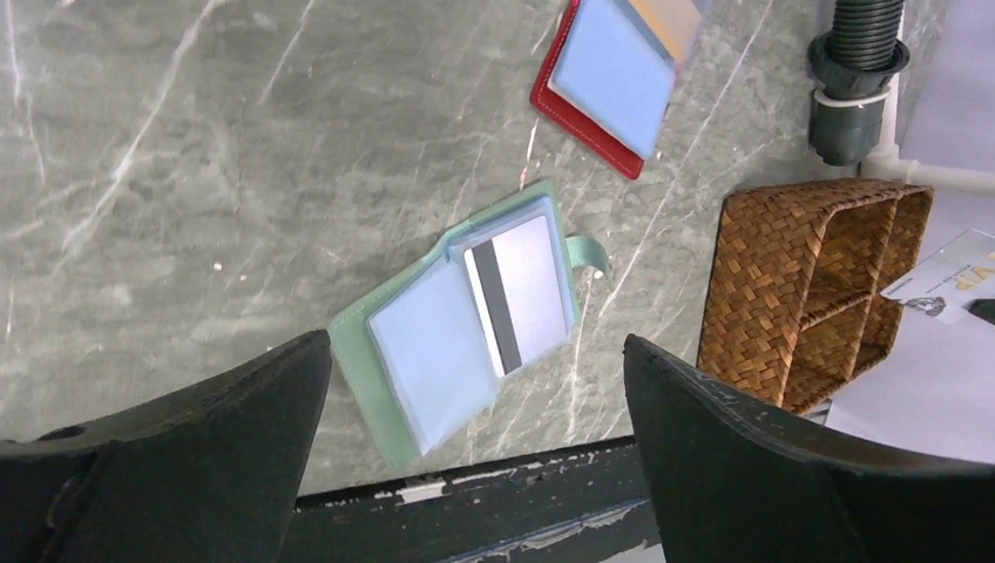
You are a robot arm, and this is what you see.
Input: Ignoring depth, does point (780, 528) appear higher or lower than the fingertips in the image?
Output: Point (780, 528) is lower in the image.
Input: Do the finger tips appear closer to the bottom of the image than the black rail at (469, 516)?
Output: No.
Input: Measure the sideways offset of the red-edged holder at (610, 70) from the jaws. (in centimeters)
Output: Maybe 7.1 cm to the right.
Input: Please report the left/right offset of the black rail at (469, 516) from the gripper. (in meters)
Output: My estimate is 0.012 m to the left.
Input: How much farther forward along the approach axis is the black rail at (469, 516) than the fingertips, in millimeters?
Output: 13 mm ahead.
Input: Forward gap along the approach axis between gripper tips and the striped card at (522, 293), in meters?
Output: Around 0.100 m forward.
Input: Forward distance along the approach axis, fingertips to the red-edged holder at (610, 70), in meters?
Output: 0.201 m ahead.
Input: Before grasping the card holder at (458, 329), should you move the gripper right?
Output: no
